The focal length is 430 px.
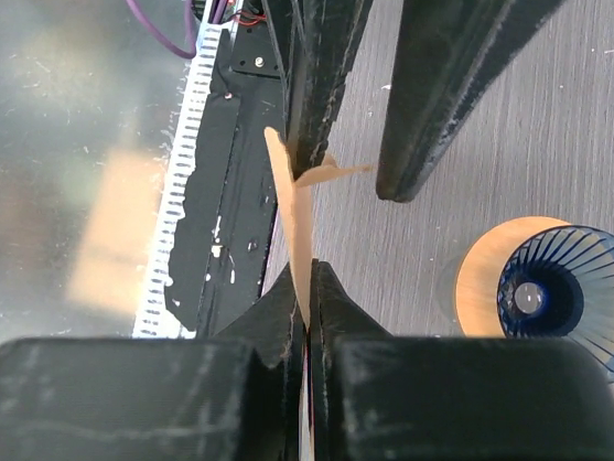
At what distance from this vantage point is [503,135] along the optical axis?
0.461m

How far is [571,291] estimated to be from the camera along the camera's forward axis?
30.4 centimetres

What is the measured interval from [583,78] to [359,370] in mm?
550

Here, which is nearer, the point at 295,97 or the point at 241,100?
the point at 295,97

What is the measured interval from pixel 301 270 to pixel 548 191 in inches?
16.89

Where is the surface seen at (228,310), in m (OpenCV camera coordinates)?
(-0.084, 0.086, 0.470)

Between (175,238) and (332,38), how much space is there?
0.426 m

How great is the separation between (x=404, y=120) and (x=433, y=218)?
14.42 inches

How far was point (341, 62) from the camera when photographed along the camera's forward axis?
9.0 centimetres

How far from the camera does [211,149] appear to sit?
1.598ft

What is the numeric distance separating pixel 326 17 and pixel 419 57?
3.3 centimetres

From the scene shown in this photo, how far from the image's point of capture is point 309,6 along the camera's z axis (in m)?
0.082

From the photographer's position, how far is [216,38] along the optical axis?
50.1 centimetres

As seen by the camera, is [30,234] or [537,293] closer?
[537,293]

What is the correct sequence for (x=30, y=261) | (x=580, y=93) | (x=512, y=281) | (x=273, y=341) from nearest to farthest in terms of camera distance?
(x=273, y=341) < (x=512, y=281) < (x=580, y=93) < (x=30, y=261)

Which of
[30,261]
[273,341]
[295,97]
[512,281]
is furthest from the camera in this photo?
[30,261]

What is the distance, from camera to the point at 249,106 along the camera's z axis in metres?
0.489

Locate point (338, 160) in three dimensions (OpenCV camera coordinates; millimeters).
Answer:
(35, -77, 475)

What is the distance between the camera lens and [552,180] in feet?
1.483

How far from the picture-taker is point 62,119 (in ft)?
1.666

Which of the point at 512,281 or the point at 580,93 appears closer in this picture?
the point at 512,281

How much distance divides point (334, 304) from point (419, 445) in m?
0.070

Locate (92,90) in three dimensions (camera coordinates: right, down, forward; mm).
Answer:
(-255, -165, 508)
